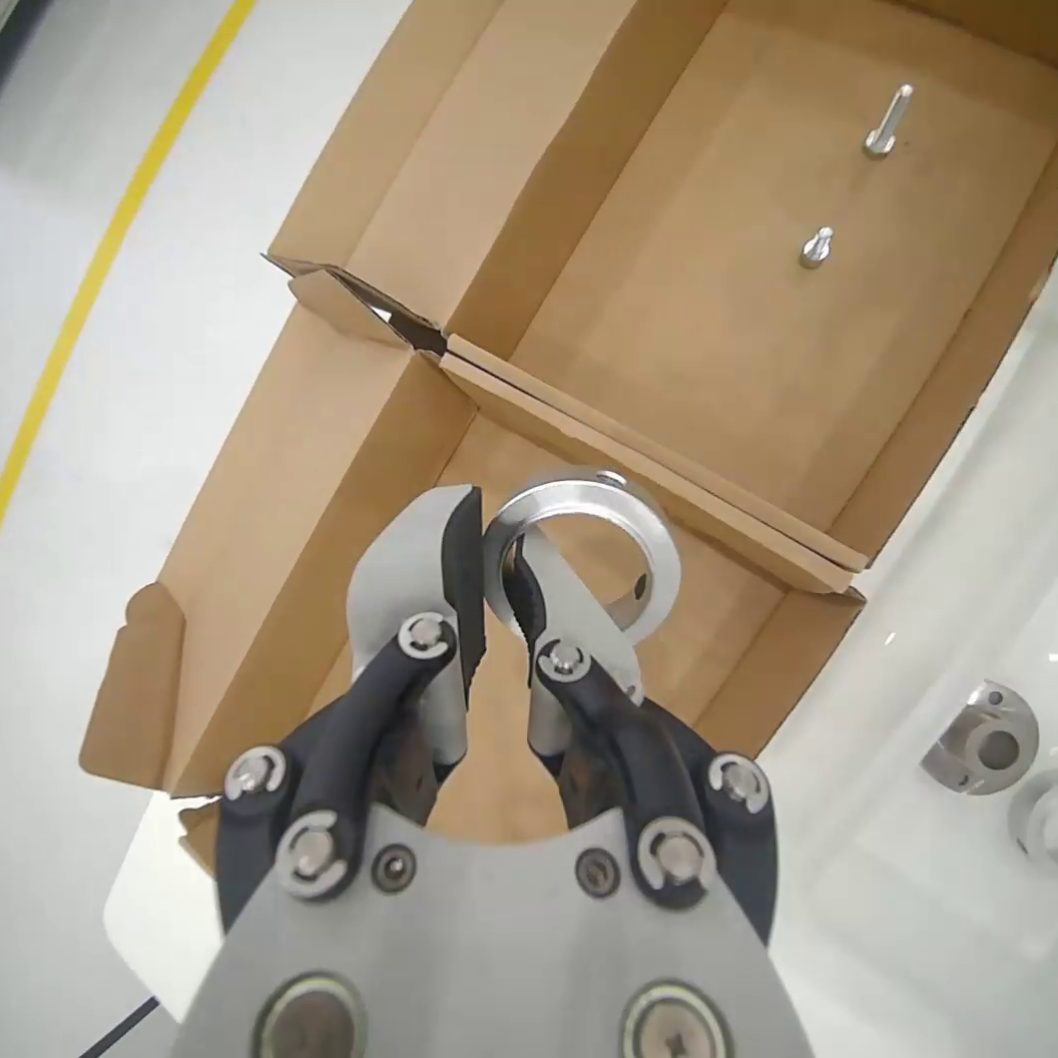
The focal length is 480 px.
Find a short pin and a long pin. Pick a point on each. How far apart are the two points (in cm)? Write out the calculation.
Short pin: pixel (813, 247), depth ~ 23.8 cm
Long pin: pixel (886, 122), depth ~ 22.1 cm
Difference in the image plane ~ 7.2 cm
Depth difference = 23.8 - 22.1 = 1.7 cm
Distance = sqrt(difference in the image plane**2 + depth difference**2) = sqrt(7.2**2 + 1.7**2) = 7.4 cm
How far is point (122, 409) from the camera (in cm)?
131.0
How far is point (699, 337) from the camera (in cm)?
26.4
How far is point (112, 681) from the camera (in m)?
0.34
